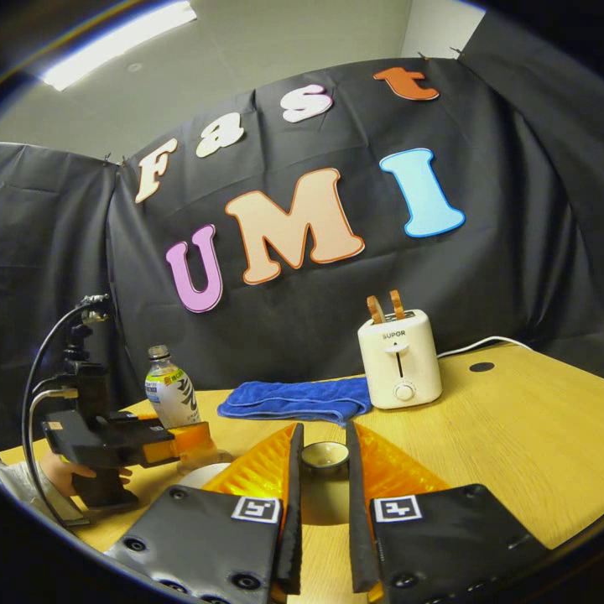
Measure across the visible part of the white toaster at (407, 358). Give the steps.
Actual size ≈ 12.0 cm
Opposite edges: (364, 367), (435, 353)
Size in the image = √((435 - 364)² + (367 - 353)²) = 72 px
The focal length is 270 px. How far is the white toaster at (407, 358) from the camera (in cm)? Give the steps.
Depth = focal length × actual size / size in the image = 270 × 12.0 / 72 = 45.0 cm
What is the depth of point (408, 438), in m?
0.323
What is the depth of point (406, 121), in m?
0.684
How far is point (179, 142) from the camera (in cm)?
97.5
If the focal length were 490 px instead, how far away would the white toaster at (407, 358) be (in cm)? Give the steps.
Depth = focal length × actual size / size in the image = 490 × 12.0 / 72 = 81.7 cm
